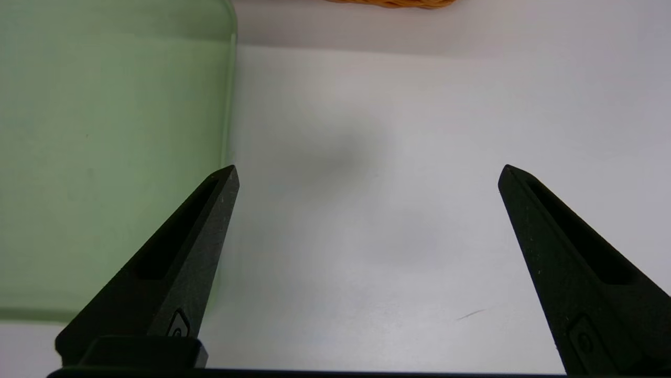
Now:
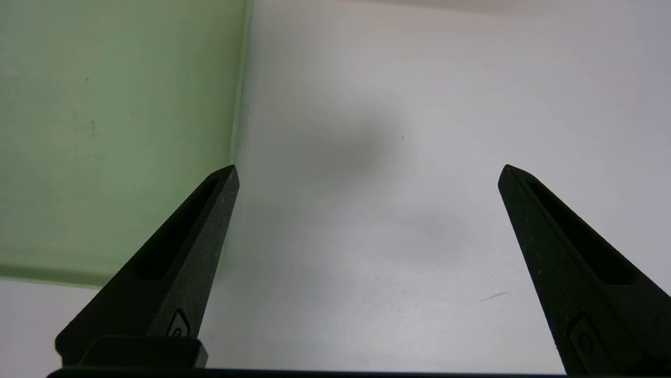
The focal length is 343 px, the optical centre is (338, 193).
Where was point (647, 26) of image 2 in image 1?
[589, 62]
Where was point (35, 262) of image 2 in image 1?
[36, 306]
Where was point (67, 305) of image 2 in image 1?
hidden
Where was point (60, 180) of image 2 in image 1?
[59, 226]
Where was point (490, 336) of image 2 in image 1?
[469, 352]
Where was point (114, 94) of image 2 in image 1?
[109, 144]
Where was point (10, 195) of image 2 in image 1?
[11, 242]
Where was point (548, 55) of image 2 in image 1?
[505, 90]
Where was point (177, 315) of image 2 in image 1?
on the gripper
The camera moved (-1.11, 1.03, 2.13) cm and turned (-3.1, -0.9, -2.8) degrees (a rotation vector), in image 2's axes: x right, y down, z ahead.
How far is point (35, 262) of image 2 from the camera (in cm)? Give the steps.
In image 1: (36, 306)
Lens distortion: small
Without the rotation = (36, 306) rotated by (3.1, 0.9, 2.8) degrees = (45, 270)
Shift in x = 45 - 35 = 10 px
Pixels from centre = 45 - 338 = -293 px
Depth = (focal length * move right - pixels from centre * move ahead) / shift = (343 * (-1.11) - (-293) * 2.13) / 10 = (-380.73 - (-624.09)) / 10 = 243.36 / 10 = 24.3 cm
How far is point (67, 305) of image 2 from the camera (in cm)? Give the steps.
In image 1: hidden, so can't triangulate
Depth by eye ~ 24.2 cm
